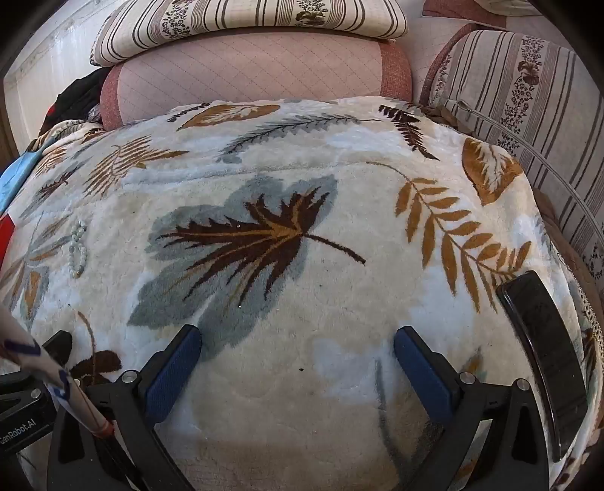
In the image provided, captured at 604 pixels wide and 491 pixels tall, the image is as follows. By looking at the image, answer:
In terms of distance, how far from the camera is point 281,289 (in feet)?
0.41

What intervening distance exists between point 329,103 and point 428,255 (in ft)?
1.13

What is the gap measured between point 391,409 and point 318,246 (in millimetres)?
101

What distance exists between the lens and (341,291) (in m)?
0.12

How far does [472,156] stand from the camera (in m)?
0.24

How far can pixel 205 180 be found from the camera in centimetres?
18.3

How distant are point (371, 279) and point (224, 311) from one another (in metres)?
0.08

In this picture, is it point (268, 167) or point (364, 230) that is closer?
point (364, 230)

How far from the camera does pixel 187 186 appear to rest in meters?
0.18

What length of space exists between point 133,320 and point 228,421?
0.248 feet

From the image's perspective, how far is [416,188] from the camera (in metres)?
0.18

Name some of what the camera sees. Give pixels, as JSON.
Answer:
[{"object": "striped cushion", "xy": [521, 98]}, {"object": "black phone", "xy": [544, 359]}]

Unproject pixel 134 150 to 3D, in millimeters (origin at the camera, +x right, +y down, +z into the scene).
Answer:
(-222, -150, 231)

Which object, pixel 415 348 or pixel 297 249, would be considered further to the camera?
pixel 297 249

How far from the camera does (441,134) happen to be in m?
0.28

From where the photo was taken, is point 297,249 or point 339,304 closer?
point 339,304

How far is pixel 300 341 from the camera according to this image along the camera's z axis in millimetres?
105

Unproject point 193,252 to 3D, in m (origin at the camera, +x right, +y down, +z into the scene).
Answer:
(-0.067, -0.005, 0.136)
